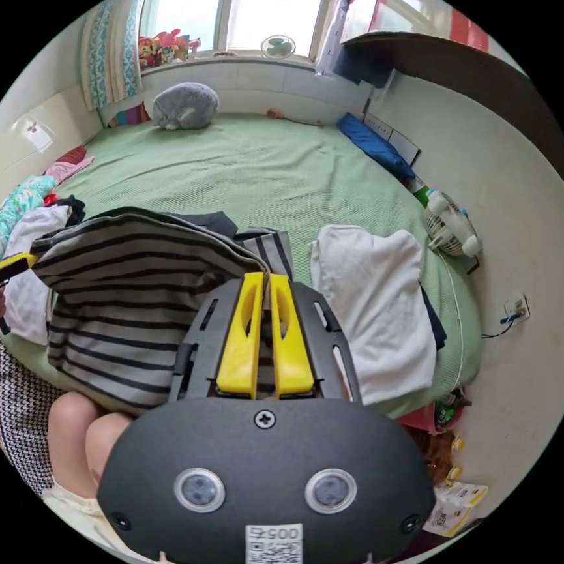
Which is nearer in depth, the spot at [431, 304] or the spot at [405, 389]?
Answer:
Of the spot at [431, 304] and the spot at [405, 389], the shallower in depth is the spot at [405, 389].
Let me know the depth of the spot at [429, 323].
Answer:
From the viewpoint of this photo, the spot at [429, 323] is 11.4 inches away.
Please identify which of the spot at [319, 202] and the spot at [393, 394] is nearest the camera.
Answer:
Comparing the spot at [319, 202] with the spot at [393, 394], the nearer to the camera is the spot at [393, 394].
Work out how far the spot at [429, 323] is from the spot at [319, 202].
Answer:
The actual distance between the spot at [429, 323] and the spot at [319, 202] is close to 15.3 inches.
So how far away from us is the spot at [357, 304] in this picture?
Answer:
The distance between the lens and the spot at [357, 304] is 11.1 inches.
From the camera, how far is the spot at [396, 354]?
Answer:
The spot at [396, 354] has a depth from the camera of 10.2 inches.
